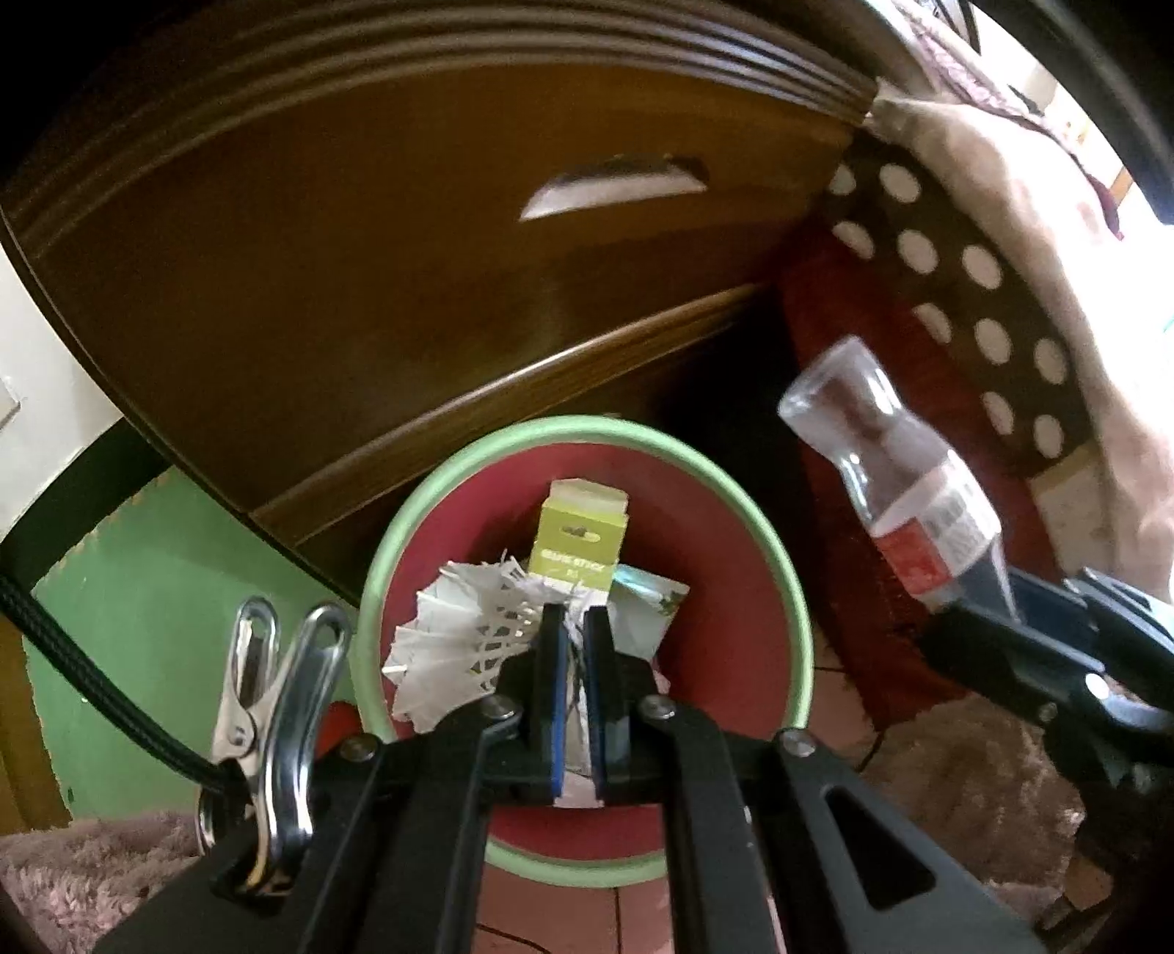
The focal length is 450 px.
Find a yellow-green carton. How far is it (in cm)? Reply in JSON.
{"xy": [584, 536], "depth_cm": 26.3}
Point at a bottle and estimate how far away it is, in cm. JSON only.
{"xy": [903, 478], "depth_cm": 7.4}
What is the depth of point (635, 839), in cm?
18.3
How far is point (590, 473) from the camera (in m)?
0.28
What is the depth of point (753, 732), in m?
0.23
